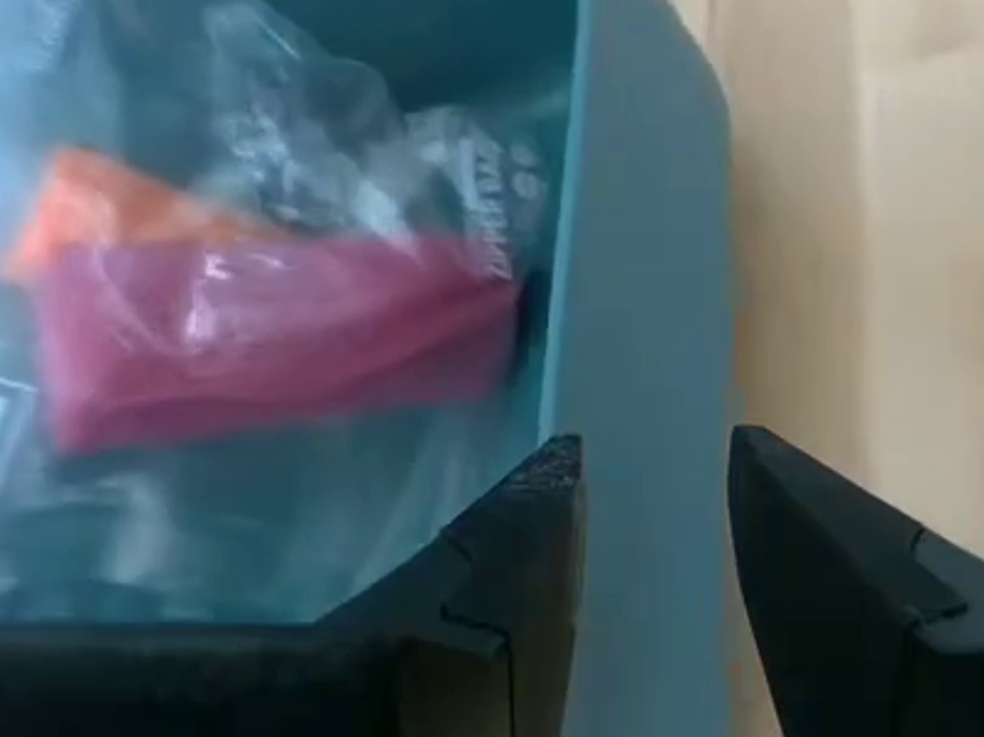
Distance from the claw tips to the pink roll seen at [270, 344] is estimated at 11.0 cm.
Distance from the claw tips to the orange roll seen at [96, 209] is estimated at 15.4 cm.
